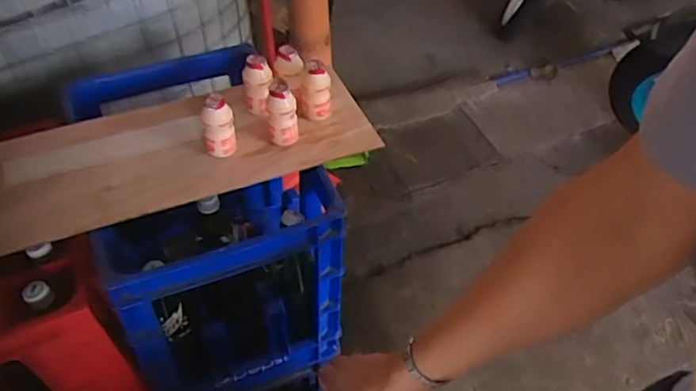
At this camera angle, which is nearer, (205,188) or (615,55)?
(205,188)

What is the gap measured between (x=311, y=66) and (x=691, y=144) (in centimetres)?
54.2

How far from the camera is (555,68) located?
2119 mm

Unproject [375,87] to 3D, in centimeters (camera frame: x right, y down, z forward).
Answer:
(9.8, -38.7, 211.7)

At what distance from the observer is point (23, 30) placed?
0.942m

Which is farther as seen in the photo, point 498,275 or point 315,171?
point 315,171

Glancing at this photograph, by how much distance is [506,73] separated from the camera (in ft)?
7.023

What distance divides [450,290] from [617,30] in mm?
1407

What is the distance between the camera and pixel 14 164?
754mm

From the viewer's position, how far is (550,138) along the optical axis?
191.5 cm

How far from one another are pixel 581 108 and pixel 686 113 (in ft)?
5.872

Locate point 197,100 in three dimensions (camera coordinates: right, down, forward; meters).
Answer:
(-0.217, -0.137, 0.856)

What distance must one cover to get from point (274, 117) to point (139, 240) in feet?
1.014

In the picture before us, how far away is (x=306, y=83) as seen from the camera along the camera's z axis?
2.599 ft

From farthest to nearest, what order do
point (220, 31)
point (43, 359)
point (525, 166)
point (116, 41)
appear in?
point (525, 166)
point (220, 31)
point (116, 41)
point (43, 359)

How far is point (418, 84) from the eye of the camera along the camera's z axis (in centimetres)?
201.7

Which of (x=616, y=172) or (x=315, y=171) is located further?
(x=315, y=171)

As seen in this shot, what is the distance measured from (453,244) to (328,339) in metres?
0.719

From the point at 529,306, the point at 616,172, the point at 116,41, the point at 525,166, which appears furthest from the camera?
the point at 525,166

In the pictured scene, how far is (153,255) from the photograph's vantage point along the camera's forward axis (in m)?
0.930

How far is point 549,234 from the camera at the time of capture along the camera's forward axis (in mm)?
413

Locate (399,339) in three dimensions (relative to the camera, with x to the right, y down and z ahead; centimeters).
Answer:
(12.5, 34.9, 142.7)
